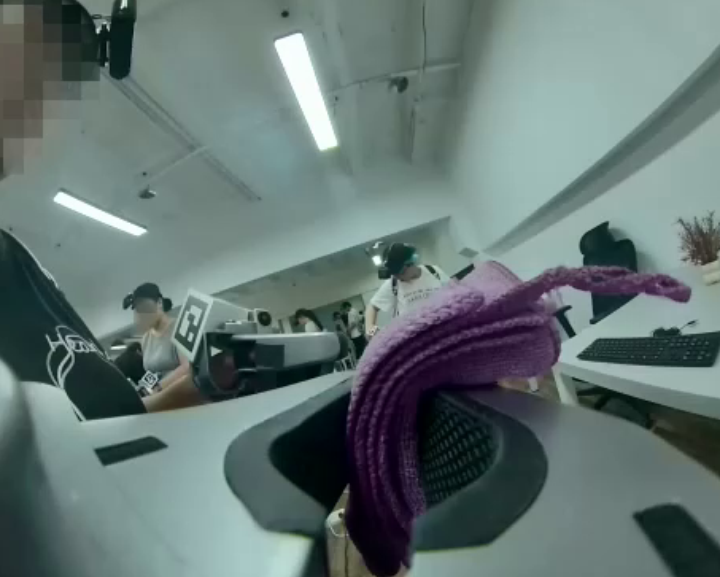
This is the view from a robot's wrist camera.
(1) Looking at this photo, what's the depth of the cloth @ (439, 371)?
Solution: 0.08 m
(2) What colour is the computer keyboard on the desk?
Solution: The keyboard is black.
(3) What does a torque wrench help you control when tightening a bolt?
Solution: How much turning force is applied
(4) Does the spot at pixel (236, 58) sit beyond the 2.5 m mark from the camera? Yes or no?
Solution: No
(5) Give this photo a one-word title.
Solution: Gripped
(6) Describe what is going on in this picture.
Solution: A gripper holds a folded piece of fabric up close to the camera in a bright indoor room. Several people are around the room, some wearing headgear, and there are white desks to the right. Long ceiling lights shine overhead.
